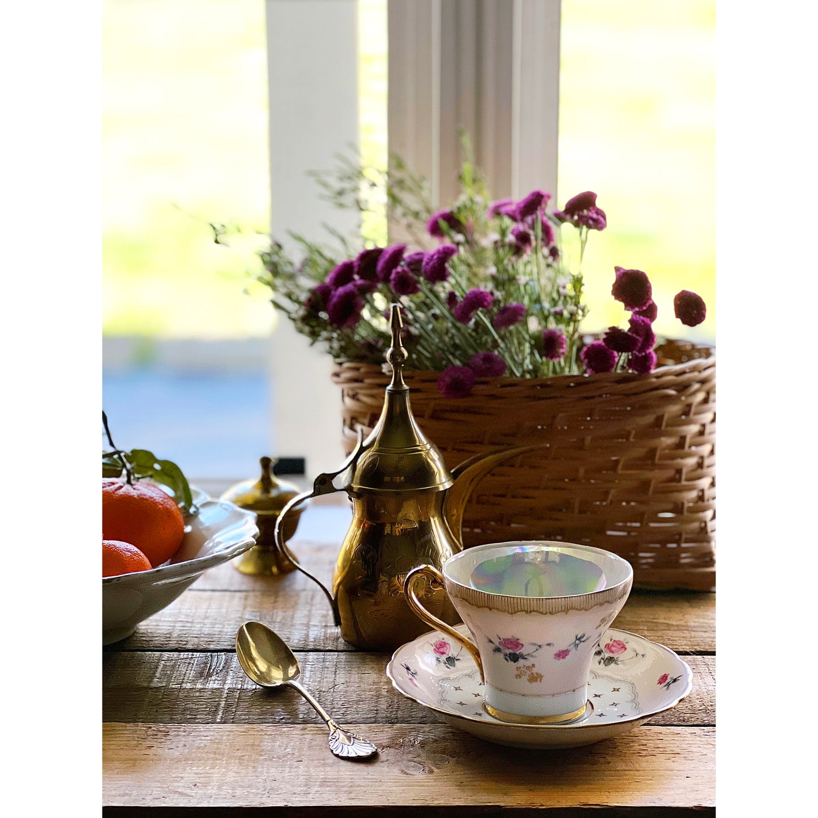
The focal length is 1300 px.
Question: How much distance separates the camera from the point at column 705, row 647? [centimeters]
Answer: Seen from the camera, the point at column 705, row 647 lies at a depth of 74 cm.

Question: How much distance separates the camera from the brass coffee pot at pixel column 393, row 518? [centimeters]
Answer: Seen from the camera, the brass coffee pot at pixel column 393, row 518 lies at a depth of 72 cm.

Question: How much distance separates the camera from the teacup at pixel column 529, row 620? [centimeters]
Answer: Seen from the camera, the teacup at pixel column 529, row 620 lies at a depth of 61 cm.

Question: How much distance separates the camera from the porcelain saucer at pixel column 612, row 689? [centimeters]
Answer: Seen from the camera, the porcelain saucer at pixel column 612, row 689 lies at a depth of 66 cm.

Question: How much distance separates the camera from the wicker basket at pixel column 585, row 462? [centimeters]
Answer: Seen from the camera, the wicker basket at pixel column 585, row 462 lies at a depth of 81 cm.

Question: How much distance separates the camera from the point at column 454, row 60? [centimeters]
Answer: Seen from the camera, the point at column 454, row 60 lies at a depth of 110 cm.

